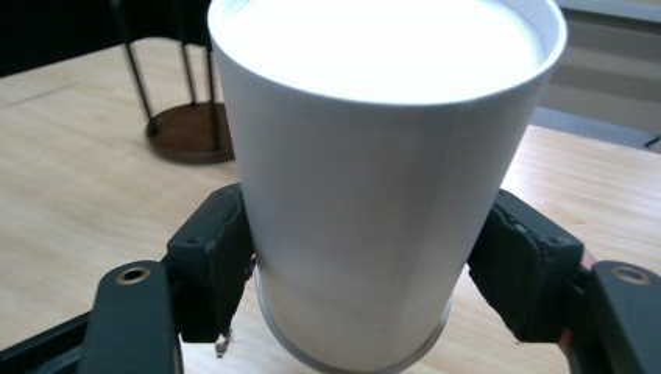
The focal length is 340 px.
Estimate the camera's range to pixel (276, 275). Reply in plain English.

Measured from the camera, pixel (276, 275) is 7.4 cm away.

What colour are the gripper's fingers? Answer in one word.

Black

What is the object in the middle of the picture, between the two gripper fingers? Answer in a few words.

A plain white cup

What depth does the camera see pixel (267, 287) at? Reply in plain English.

The camera sees pixel (267, 287) at a depth of 8.4 cm.

Which one is deeper in the image, pixel (301, 278) or the cup at pixel (374, 156)? Reply in plain English.

For the cup at pixel (374, 156) versus pixel (301, 278), the deeper object is pixel (301, 278).

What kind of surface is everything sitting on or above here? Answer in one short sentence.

It is a light wood-look tabletop.

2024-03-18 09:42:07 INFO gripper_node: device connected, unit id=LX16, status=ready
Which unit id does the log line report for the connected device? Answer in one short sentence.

The log line reports the unit id LX16.

In this picture, how far from the camera is pixel (84, 31)? Reply in plain English.

Pixel (84, 31) is at a depth of 109.5 cm.

